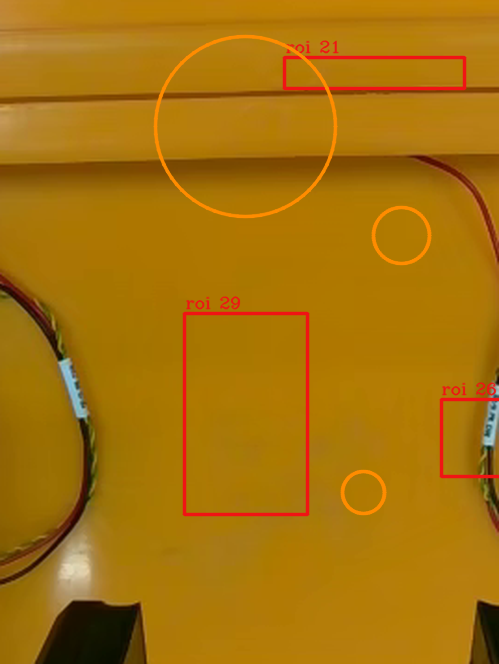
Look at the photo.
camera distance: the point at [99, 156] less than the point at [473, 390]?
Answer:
yep
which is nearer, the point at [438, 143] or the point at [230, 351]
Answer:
the point at [438, 143]
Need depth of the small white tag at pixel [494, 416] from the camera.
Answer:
26.8 cm
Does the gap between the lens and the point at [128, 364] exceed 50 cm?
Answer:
nope
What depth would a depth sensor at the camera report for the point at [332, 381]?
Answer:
27.0 cm
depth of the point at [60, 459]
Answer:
29.0 cm
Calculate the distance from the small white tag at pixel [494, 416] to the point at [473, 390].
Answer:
1.2 cm
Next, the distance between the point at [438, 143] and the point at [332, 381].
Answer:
11.6 cm
